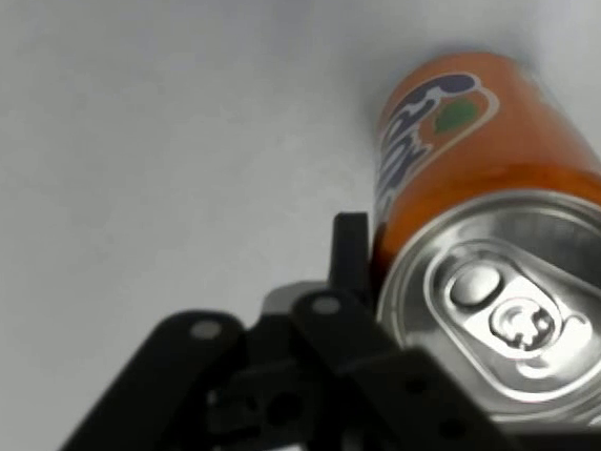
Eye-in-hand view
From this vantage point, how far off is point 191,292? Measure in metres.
0.264

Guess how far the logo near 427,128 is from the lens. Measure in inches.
6.9

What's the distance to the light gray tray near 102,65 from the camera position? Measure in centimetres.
23.1

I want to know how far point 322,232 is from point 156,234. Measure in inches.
2.1

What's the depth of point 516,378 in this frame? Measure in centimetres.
14.7

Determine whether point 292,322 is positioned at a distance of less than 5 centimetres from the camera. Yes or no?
No

